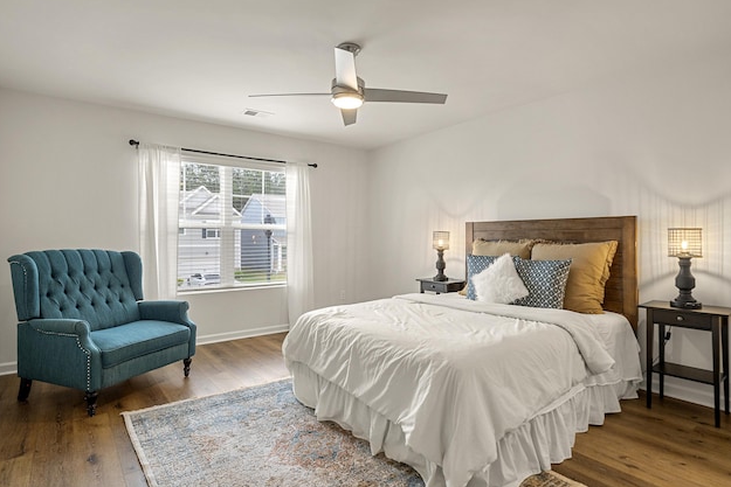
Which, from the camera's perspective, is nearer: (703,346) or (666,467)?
(666,467)

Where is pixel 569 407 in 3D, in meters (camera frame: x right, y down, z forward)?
(1.21, 0.97, 2.38)

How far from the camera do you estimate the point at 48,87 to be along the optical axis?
3.58 meters

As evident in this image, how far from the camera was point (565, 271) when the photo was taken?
3.10 m

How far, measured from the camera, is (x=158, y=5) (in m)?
2.31

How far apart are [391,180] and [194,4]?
367 cm

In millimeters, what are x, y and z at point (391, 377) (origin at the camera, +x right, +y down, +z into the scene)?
(136, 713, 2120)

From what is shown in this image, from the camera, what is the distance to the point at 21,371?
9.78ft

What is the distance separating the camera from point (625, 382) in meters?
3.02

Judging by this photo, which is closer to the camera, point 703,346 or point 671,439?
point 671,439

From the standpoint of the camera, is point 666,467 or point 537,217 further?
point 537,217

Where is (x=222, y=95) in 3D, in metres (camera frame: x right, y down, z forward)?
(-1.35, -1.40, 3.77)

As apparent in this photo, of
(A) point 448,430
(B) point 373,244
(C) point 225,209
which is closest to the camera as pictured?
(A) point 448,430

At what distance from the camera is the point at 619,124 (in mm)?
3364

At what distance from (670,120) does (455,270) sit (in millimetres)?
2468

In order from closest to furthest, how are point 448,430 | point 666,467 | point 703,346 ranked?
1. point 448,430
2. point 666,467
3. point 703,346

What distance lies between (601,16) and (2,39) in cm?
390

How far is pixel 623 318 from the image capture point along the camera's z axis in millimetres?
3101

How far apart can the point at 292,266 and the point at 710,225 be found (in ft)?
13.8

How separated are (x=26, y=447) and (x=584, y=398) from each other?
11.1 ft

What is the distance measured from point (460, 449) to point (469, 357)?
1.33ft

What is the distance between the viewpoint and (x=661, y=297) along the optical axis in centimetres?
315

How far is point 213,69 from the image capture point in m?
3.18
